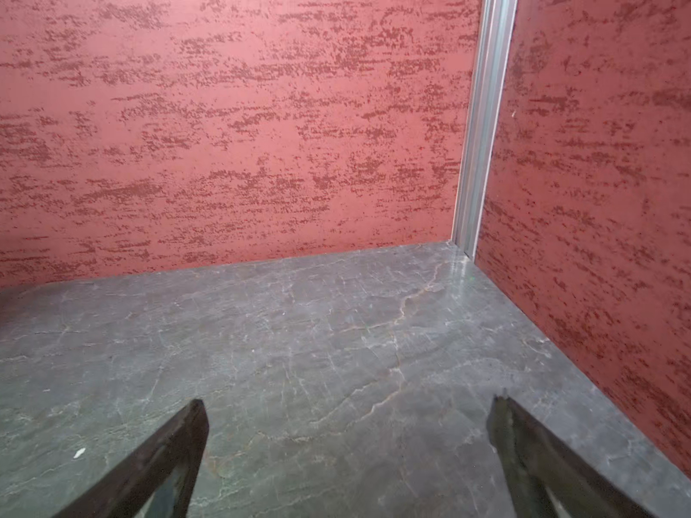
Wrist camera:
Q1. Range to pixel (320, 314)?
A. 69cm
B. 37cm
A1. B. 37cm

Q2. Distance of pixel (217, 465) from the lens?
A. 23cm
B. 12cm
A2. A. 23cm

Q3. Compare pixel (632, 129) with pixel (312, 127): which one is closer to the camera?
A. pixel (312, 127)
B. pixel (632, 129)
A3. B. pixel (632, 129)

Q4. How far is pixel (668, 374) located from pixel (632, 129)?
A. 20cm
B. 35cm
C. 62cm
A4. A. 20cm

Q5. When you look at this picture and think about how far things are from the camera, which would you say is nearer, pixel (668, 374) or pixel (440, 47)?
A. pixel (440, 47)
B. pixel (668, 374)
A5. B. pixel (668, 374)

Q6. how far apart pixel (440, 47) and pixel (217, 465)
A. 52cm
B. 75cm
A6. A. 52cm

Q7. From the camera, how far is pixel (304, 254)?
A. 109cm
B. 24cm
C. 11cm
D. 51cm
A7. D. 51cm

